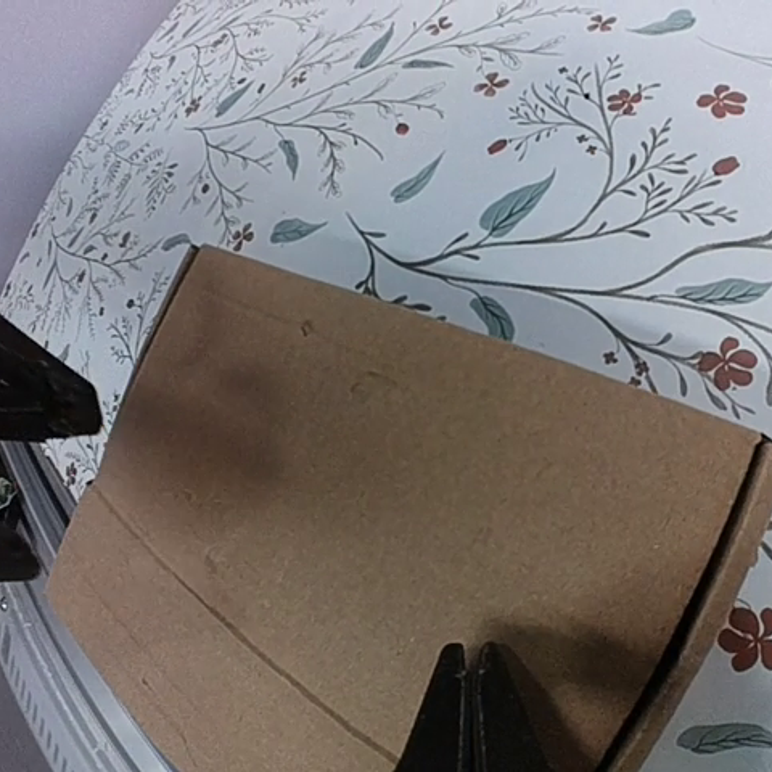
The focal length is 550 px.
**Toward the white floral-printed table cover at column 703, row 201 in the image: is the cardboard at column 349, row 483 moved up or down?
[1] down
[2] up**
[2] up

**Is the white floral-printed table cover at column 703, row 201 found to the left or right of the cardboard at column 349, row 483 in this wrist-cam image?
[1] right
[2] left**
[1] right

